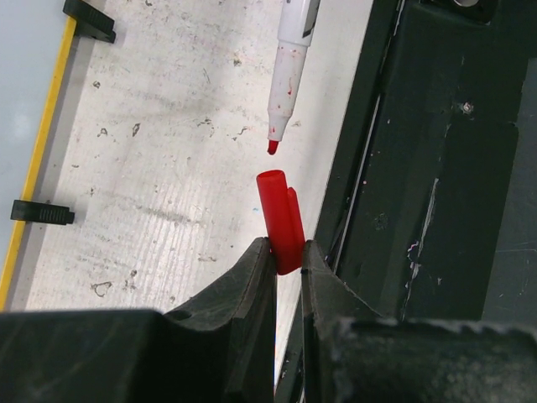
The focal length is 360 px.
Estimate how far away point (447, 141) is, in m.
0.320
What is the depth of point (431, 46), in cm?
32.4
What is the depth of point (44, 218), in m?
0.236
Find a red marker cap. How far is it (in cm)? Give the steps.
Location: (279, 197)
Endpoints: (266, 225), (301, 217)
Apparent size = sqrt((301 - 266)**2 + (225 - 217)**2) = 36 px
Actual size ~ 1.3 cm
Distance from the camera = focal length * actual size / apparent size = 360 * 1.3 / 36 = 13.0 cm
